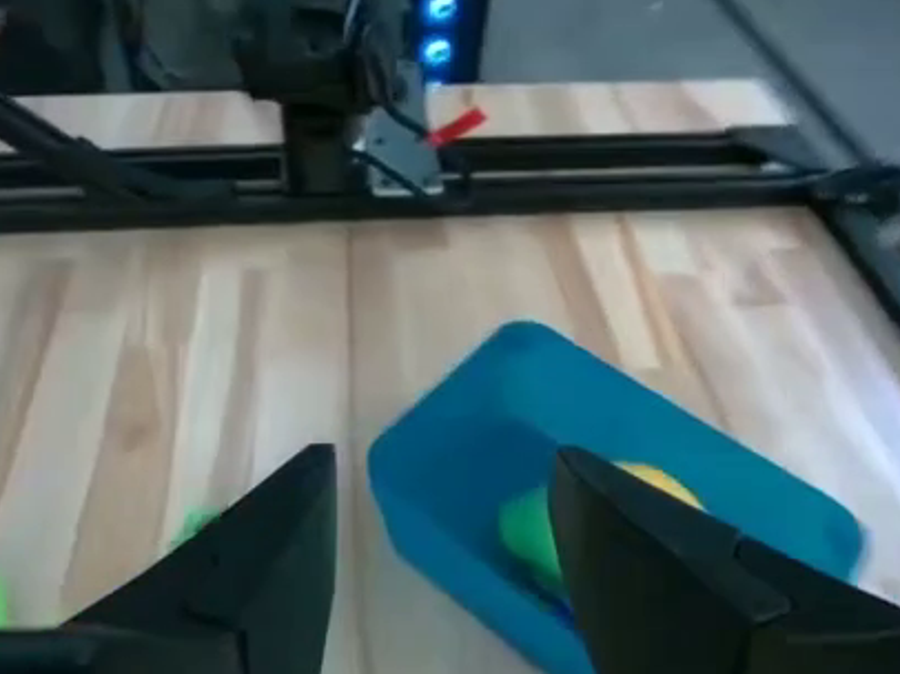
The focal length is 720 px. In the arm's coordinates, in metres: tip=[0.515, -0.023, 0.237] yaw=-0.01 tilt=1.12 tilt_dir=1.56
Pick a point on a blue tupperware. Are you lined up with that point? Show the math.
Blue tupperware: at (482, 431)
Going straight down, the gripper lands: below the picture
Error right in the picture: about 0.037 m
Error up in the picture: about 0.185 m
Picture right, in the arm's axes = (cos(yaw), sin(yaw)) = (cos(-0.01), sin(-0.01)) = (1.000, -0.010)
Picture up, in the arm's axes = (-sin(yaw), cos(yaw)) = (0.010, 1.000)
Move = error right * picture right + error up * picture up = 0.037 * (1.000, -0.010) + 0.185 * (0.010, 1.000) = (0.039, 0.185) m
Goal = tip + move = (0.515, -0.023) + (0.039, 0.185) = (0.554, 0.162) m
Distance to move = sqrt(0.039^2 + 0.185^2) = 0.189 m
Lined up (within 0.02 m)? 0.189 >= 0.02, so no
